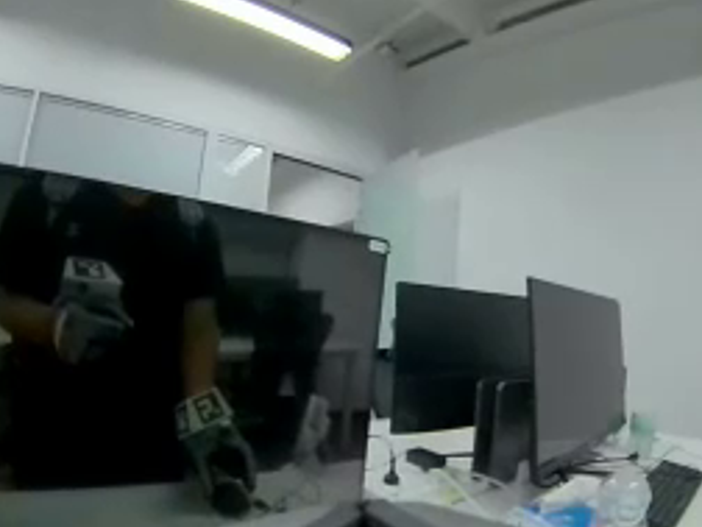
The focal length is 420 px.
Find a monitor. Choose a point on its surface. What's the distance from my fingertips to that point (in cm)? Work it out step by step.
Where the fingertips would meet: pixel (375, 494), depth ≈ 11.0 cm
Monitor: pixel (455, 338), depth ≈ 103.6 cm
Ahead = object depth - fingertip depth = 103.6 - 11.0 = 92.6 cm
Right of the fingertips ≈ 26.7 cm
Down from the fingertips ≈ 3.9 cm
Straight-line distance = √(ahead² + right² + down²) = √(92.6² + 26.7² + 3.9²) = 96.5 cm
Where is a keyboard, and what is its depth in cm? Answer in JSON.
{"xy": [669, 483], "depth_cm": 79.5}
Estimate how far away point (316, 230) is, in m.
0.41
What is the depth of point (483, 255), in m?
2.81
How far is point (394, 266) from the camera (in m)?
2.98
